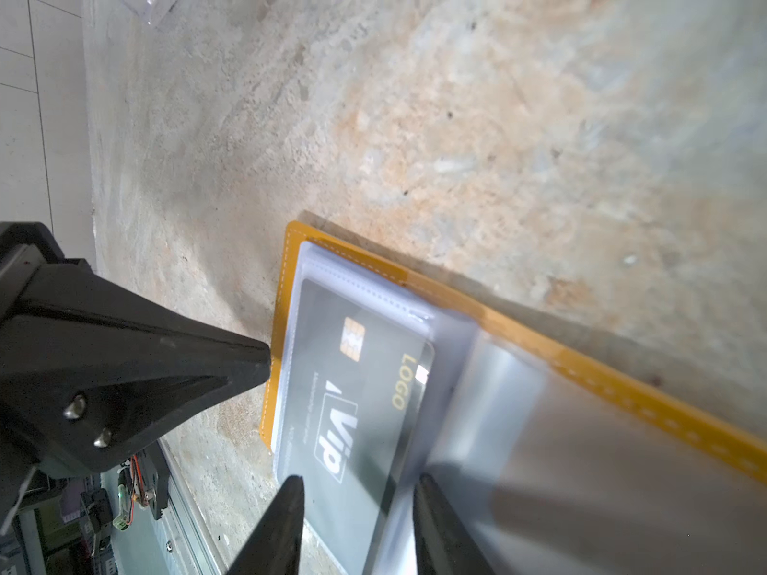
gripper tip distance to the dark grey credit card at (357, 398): 0.026 m.
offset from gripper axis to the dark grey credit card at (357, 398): 0.003 m to the right / 0.020 m up.
